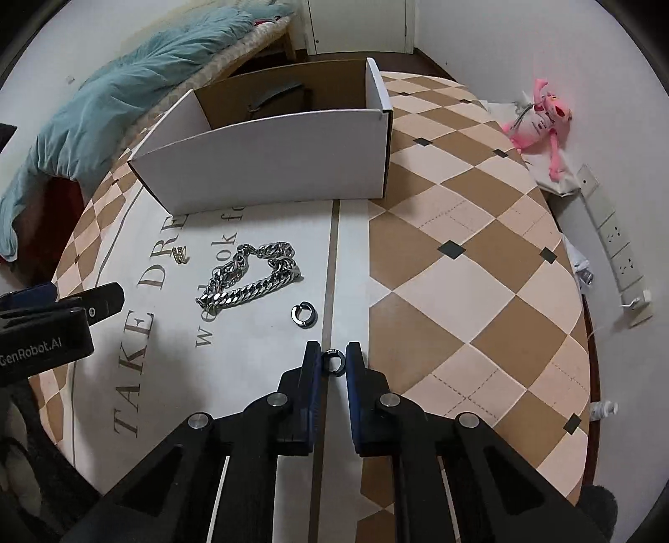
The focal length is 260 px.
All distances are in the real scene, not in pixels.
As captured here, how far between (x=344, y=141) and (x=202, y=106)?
0.609ft

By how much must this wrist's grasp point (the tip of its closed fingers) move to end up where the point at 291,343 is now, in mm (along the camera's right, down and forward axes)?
(-23, -4, 6)

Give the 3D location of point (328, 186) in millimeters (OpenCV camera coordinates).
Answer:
(-3, -65, 164)

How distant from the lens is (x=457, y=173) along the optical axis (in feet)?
0.590

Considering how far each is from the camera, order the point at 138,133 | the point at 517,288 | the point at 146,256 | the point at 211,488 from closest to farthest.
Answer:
1. the point at 211,488
2. the point at 517,288
3. the point at 146,256
4. the point at 138,133

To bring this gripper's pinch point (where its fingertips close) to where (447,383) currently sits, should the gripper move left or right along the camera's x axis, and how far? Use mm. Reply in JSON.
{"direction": "right", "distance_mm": 58}

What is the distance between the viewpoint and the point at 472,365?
4.70 inches

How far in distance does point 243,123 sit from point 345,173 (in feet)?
0.231

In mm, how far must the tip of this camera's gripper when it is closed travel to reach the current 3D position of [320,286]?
41

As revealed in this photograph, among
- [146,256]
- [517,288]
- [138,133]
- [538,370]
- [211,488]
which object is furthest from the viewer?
[138,133]

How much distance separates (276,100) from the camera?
6.78 inches

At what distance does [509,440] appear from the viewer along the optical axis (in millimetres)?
97

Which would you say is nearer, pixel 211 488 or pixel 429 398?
pixel 211 488

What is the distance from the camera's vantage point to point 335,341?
133 millimetres

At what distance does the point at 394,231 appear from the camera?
0.523 ft

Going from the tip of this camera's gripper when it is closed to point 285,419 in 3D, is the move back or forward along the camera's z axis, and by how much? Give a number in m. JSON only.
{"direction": "back", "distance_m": 0.055}

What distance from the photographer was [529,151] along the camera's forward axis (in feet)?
1.768

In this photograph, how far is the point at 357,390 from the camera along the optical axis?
8.7cm

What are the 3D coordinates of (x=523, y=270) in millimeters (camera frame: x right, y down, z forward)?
(128, -9, 139)

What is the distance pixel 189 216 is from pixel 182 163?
0.058 m

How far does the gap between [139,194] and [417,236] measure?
0.282 m

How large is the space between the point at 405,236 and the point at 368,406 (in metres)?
0.111

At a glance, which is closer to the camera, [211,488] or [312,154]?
[211,488]

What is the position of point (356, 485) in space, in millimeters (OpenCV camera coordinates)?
(12, 101, 99)

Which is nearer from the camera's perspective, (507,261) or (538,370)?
(538,370)

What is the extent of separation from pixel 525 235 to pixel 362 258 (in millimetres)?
127

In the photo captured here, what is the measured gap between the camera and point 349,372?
0.103m
